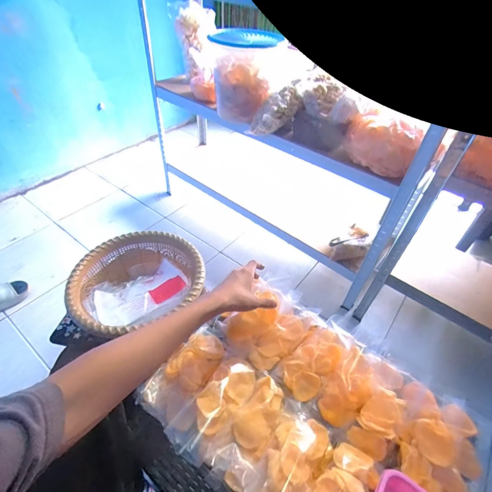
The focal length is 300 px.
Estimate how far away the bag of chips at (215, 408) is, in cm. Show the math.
Opposite edges: (210, 358), (210, 463)
Real size ≈ 19.0 cm
Size in pixels = 463 − 358 = 105 px
Distance from the camera = focal length × real size / size in pixels = 300 × 19.0 / 105 = 54.3 cm
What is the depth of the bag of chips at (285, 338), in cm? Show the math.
Opposite edges: (302, 315), (257, 369)
Real size ≈ 14.8 cm
Size in pixels = √((302 − 257)² + (369 − 315)²) = 70 px
Distance from the camera = focal length × real size / size in pixels = 300 × 14.8 / 70 = 63.4 cm
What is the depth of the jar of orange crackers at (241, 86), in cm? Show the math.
Opposite edges: (247, 56), (247, 123)
Real size ≈ 23.9 cm
Size in pixels = 123 − 56 = 67 px
Distance from the camera = focal length × real size / size in pixels = 300 × 23.9 / 67 = 107.0 cm
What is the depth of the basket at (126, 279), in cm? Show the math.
Opposite edges: (67, 314), (198, 250)
Real size ≈ 32.6 cm
Size in pixels = √((198 − 67)² + (314 − 250)²) = 146 px
Distance from the camera = focal length × real size / size in pixels = 300 × 32.6 / 146 = 67.0 cm
